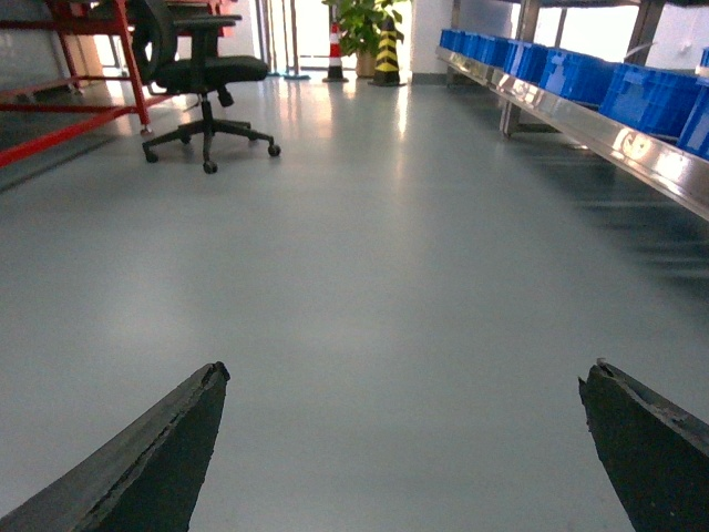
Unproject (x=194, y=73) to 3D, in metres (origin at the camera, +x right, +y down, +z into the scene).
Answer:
(-0.704, -0.858, 1.860)

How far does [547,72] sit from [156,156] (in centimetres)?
180.2

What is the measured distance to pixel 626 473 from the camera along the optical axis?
0.085 meters

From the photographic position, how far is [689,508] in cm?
7.1

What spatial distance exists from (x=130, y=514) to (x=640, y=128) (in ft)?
4.943

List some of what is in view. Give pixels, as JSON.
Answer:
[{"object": "potted plant", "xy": [357, 22]}]

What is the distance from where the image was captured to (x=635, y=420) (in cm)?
8.1

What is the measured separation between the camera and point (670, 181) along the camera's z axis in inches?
40.86

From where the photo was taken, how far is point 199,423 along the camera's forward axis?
0.088 metres

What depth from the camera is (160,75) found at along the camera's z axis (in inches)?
74.70

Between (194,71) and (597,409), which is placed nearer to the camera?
(597,409)

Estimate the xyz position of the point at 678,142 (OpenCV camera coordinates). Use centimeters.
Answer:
(77.5, -32.8, 107.3)

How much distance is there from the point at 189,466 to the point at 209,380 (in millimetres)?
17

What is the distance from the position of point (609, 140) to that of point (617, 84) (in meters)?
0.216

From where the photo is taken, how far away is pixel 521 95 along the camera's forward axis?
196.9cm

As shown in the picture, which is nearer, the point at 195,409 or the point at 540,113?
the point at 195,409

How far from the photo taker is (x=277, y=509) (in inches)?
26.28

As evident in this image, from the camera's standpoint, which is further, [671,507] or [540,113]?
[540,113]
